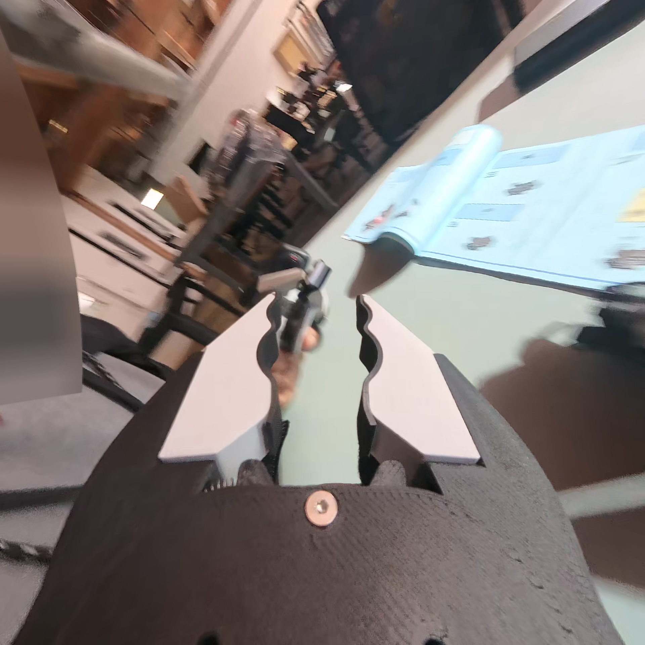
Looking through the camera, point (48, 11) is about 200 centimetres away.
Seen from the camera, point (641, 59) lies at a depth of 21 centimetres.
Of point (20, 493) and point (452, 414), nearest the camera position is point (452, 414).
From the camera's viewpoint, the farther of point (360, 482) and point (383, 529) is point (360, 482).
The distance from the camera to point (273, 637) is 4 centimetres.
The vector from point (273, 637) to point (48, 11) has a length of 366 centimetres.
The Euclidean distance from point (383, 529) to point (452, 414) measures 4 centimetres.
